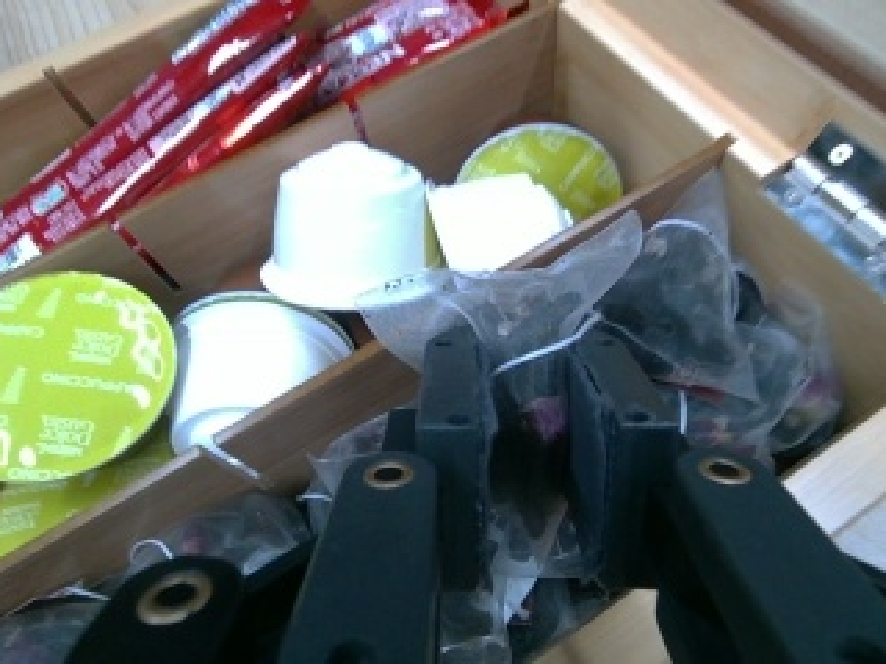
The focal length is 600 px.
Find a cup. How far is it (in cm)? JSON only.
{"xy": [353, 228], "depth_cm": 14.9}
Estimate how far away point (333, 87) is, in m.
0.189
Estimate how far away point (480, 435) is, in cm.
7.4
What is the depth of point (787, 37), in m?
0.140
